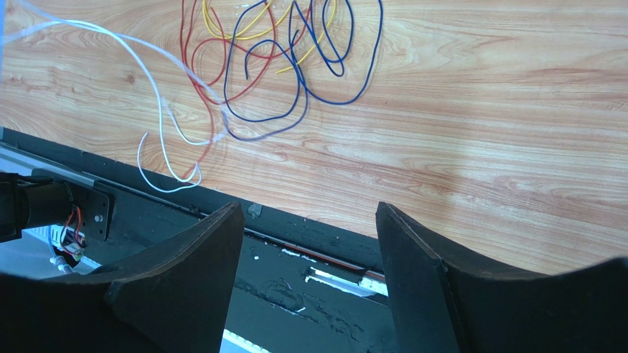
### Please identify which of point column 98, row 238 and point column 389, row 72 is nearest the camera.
Point column 389, row 72

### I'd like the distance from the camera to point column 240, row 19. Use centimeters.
~35.0 cm

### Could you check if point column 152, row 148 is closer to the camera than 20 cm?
No

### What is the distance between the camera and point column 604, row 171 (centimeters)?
~22.6 cm

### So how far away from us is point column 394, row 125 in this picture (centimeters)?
~28.6 cm

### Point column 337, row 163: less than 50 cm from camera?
Yes

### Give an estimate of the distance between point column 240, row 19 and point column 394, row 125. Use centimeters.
~21.0 cm

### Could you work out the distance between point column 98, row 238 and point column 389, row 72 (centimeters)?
~45.2 cm

